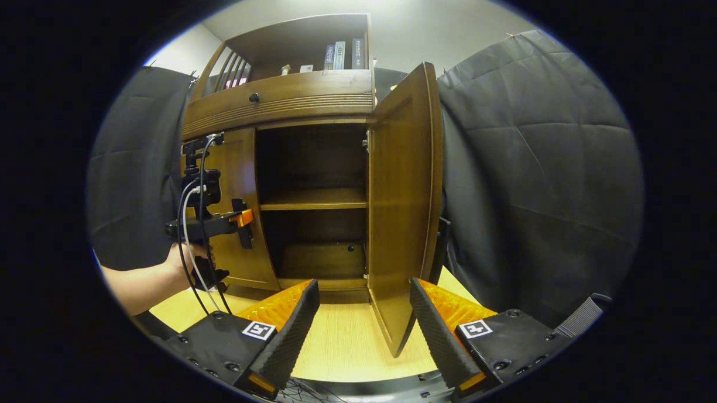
distance camera to the spot at (255, 290): 558 mm
the spot at (424, 166) depth (from camera): 152 mm
which nearer the spot at (423, 275) vs the spot at (338, 115): the spot at (423, 275)
